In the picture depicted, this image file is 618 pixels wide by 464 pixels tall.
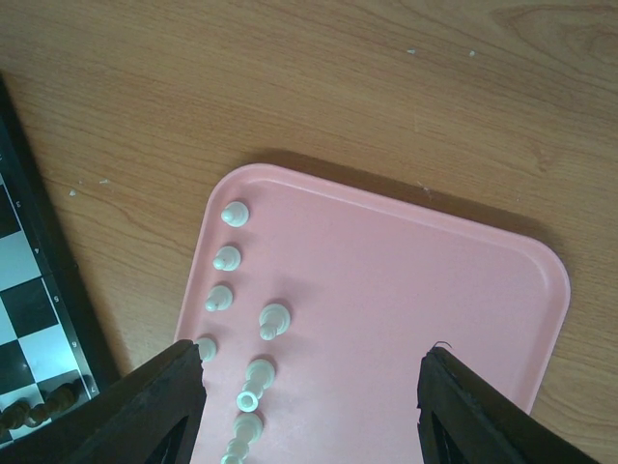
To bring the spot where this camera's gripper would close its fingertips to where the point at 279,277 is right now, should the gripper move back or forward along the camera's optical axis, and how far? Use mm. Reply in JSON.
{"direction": "forward", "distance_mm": 146}

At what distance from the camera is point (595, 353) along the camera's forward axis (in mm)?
230

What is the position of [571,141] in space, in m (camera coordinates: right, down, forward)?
(0.155, -0.053, 0.222)

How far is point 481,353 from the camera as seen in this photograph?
9.21 inches

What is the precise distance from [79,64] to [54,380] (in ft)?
0.683

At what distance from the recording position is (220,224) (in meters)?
0.240

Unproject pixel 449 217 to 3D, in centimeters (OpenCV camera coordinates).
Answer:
(8.2, -0.8, 22.2)

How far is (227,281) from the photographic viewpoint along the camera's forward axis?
244 mm

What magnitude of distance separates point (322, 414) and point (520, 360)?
0.426ft

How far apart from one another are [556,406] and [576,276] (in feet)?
0.271

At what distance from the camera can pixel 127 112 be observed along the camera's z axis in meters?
0.245

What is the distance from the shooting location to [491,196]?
0.229 metres

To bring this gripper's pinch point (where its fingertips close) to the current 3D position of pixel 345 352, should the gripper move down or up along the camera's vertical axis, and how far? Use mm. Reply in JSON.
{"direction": "down", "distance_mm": 44}

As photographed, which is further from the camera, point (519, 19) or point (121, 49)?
point (121, 49)

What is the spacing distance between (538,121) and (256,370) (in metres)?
0.230

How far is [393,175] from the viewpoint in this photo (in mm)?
233

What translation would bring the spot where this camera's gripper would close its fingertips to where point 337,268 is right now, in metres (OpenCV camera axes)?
(0.016, -0.011, 0.143)

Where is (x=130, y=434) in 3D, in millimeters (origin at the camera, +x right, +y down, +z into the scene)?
(-29, 33, 61)

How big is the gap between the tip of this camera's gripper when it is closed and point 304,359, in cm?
15.7

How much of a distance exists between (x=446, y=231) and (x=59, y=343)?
25.8 cm

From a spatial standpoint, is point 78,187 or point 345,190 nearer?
point 345,190

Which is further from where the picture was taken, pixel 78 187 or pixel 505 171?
pixel 78 187

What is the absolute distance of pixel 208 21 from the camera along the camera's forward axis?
0.773 feet

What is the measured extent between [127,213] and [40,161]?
7.1 cm

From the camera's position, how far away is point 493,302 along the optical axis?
23.1cm
